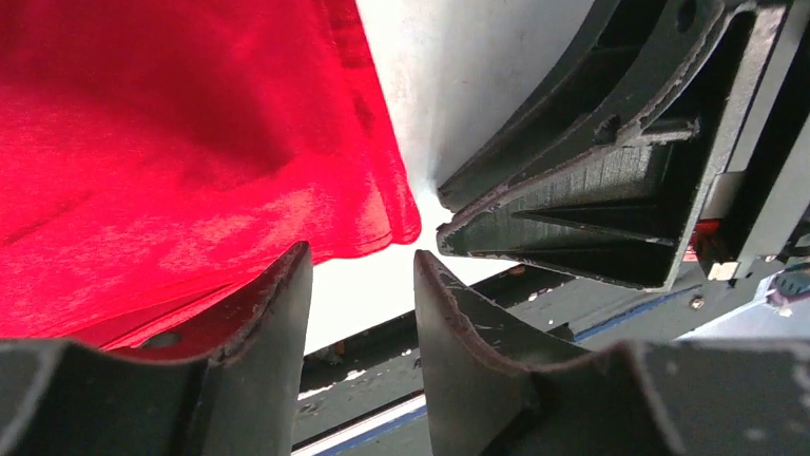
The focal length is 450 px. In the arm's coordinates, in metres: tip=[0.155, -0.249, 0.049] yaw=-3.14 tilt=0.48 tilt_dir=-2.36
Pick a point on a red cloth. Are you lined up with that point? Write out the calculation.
Red cloth: pixel (156, 134)
Going straight down, the gripper lands at: (327, 202)
Offset right in the picture ≈ -0.056 m
Offset up in the picture ≈ 0.037 m
Picture right, in the arm's axes = (cos(yaw), sin(yaw)) = (cos(-3.14), sin(-3.14)) = (-1.000, -0.002)
Picture up, in the arm's axes = (-sin(yaw), cos(yaw)) = (0.002, -1.000)
Move = offset right * picture right + offset up * picture up = -0.056 * (-1.000, -0.002) + 0.037 * (0.002, -1.000) = (0.056, -0.037) m
New position = tip + move = (0.155, -0.249) + (0.056, -0.037) = (0.211, -0.286) m
Distance to move = sqrt(0.056^2 + (-0.037)^2) = 0.067 m
Lined up (within 0.02 m)? 0.067 >= 0.02, so no
